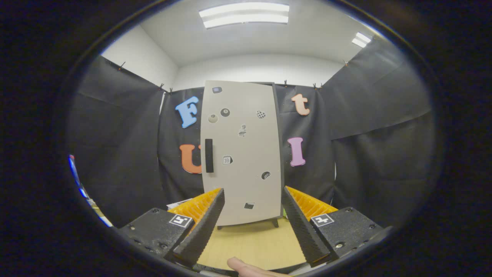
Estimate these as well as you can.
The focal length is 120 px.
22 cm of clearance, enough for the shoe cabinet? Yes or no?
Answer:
no
